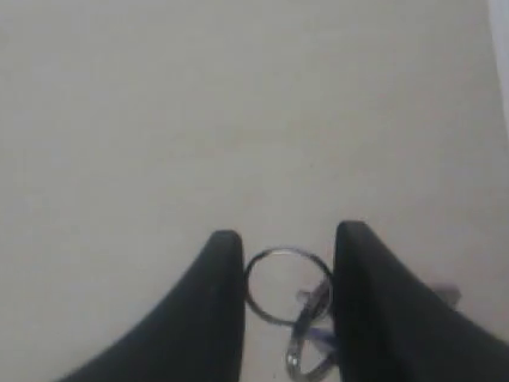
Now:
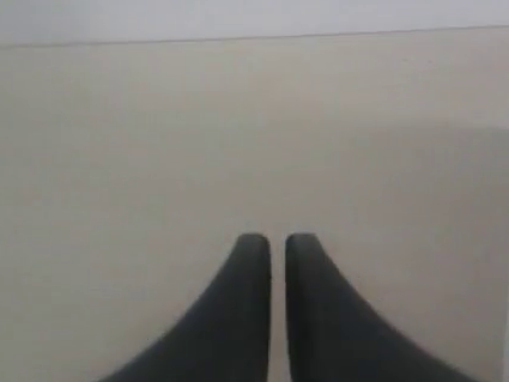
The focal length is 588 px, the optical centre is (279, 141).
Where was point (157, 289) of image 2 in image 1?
[160, 128]
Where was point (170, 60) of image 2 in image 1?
out of view
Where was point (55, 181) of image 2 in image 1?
[37, 59]
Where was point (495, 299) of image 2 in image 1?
[477, 44]
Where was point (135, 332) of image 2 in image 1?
[152, 170]
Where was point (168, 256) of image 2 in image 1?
[161, 97]
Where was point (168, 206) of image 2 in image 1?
[148, 51]
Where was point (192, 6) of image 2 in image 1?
out of view
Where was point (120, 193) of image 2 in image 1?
[100, 52]
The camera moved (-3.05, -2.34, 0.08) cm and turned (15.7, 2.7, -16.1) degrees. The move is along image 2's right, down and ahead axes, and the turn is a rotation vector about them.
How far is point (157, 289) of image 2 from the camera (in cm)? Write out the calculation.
In image 1: (160, 128)
Lens distortion: small
Corrected for the turn = (160, 128) rotated by (-15.7, -2.7, 16.1) degrees = (113, 253)
Parallax in x = 113 − 157 = -44 px
Pixels from centre = 113 − 279 = -166 px
Depth = (focal length × move right − pixels from centre × move ahead) ÷ parallax = (588 × (-3.05) − (-166) × 0.08) ÷ (-44) = (-1793.4 − (-13.28)) ÷ (-44) = -1780.12 ÷ (-44) = 40.5 cm
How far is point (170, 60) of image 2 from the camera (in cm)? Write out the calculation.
In image 1: out of view, so can't triangulate
Depth by eye ≈ 57.5 cm
